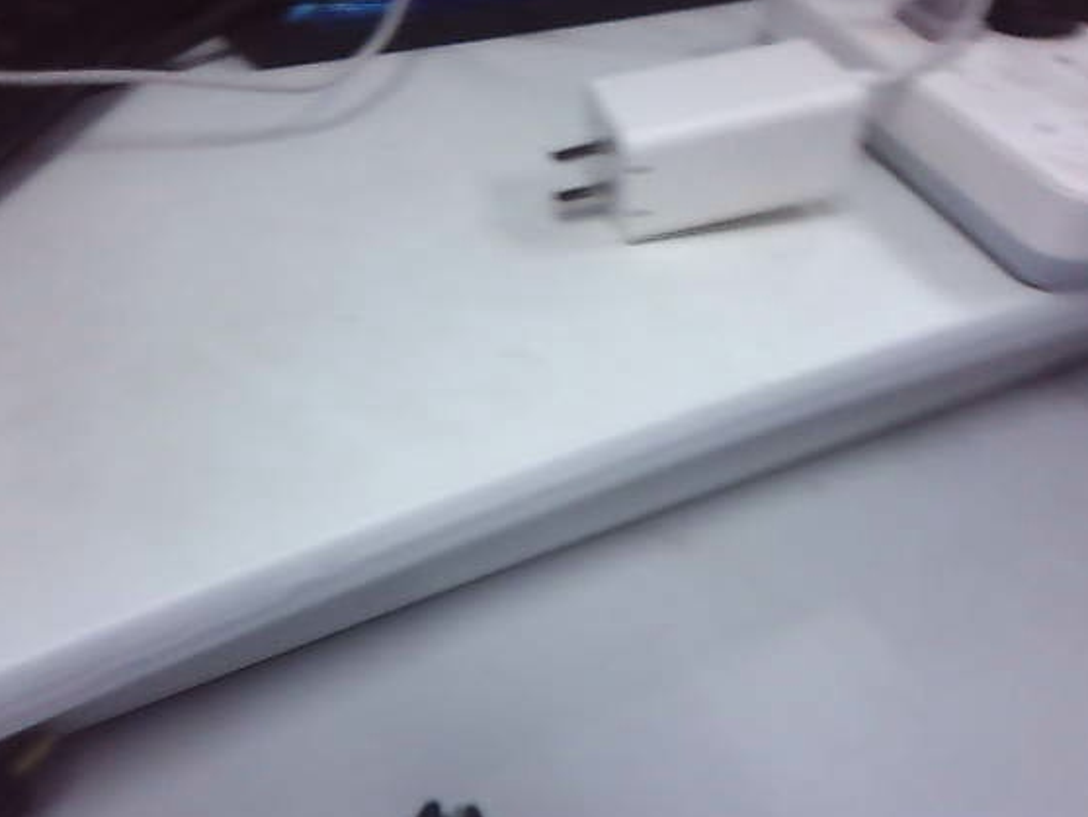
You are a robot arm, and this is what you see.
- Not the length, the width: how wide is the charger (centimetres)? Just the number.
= 4.7
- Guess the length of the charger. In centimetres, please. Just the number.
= 7.7
